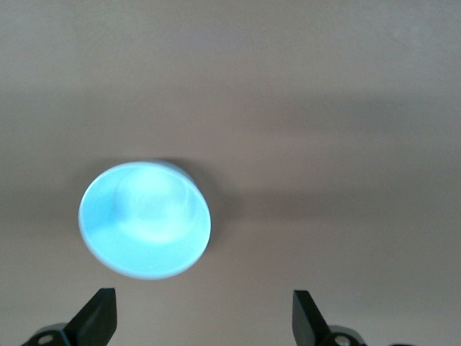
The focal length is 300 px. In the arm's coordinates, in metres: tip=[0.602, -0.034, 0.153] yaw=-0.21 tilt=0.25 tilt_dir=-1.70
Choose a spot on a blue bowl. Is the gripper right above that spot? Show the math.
Blue bowl: at (144, 219)
Where the gripper would land: (211, 190)
Error right in the image ~ -0.072 m
Error up in the image ~ -0.032 m
Image right, in the arm's axes = (cos(yaw), sin(yaw)) = (cos(-0.21), sin(-0.21)) = (0.978, -0.208)
Image up, in the arm's axes = (-sin(yaw), cos(yaw)) = (0.208, 0.978)
Move = error right * image right + error up * image up = -0.072 * (0.978, -0.208) + (-0.032) * (0.208, 0.978) = (-0.077, -0.016) m
Target = tip + move = (0.602, -0.034) + (-0.077, -0.016) = (0.525, -0.050) m
Distance to move = sqrt((-0.077)**2 + (-0.016)**2) = 0.079 m
Lined up (within 0.02 m)? 0.079 >= 0.02, so no
